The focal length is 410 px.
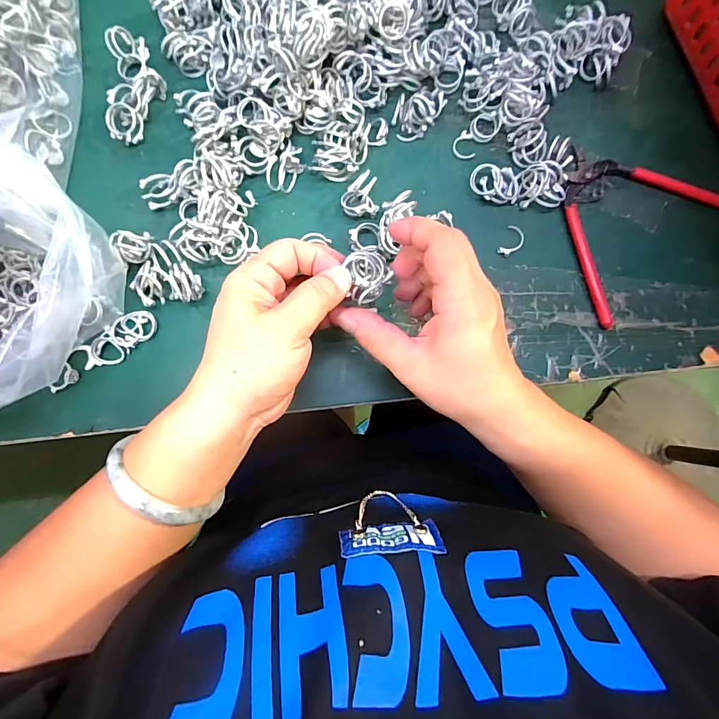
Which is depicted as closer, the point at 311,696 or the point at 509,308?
the point at 311,696

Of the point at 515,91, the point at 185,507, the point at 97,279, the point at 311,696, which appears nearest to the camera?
the point at 311,696

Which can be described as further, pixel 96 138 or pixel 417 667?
pixel 96 138

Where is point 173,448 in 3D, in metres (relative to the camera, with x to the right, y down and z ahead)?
(-0.096, 0.046, 0.210)

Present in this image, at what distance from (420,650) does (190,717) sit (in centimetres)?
8.9

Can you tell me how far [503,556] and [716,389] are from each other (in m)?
1.136

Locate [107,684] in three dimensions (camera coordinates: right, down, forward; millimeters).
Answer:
(-103, 132, 167)

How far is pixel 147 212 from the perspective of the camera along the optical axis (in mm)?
315

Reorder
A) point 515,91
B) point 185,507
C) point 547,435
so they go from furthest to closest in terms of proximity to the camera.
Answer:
1. point 515,91
2. point 547,435
3. point 185,507

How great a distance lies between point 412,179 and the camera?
1.092 ft

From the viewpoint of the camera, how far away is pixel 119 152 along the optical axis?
0.326 metres

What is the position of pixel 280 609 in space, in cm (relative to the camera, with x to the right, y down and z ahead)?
(-3.4, 10.8, 17.6)

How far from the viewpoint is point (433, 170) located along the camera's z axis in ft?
1.087

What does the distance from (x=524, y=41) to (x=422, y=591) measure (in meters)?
0.412

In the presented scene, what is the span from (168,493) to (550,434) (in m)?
0.218

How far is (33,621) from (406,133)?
0.393 m

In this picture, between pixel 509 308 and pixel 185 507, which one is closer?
pixel 185 507

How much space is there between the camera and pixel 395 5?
302 mm

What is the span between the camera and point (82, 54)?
33.0 cm

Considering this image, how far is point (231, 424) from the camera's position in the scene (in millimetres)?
212

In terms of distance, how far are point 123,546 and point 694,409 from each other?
48.34 inches

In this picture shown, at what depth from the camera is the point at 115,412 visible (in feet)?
0.989

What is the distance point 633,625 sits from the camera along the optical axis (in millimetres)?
170
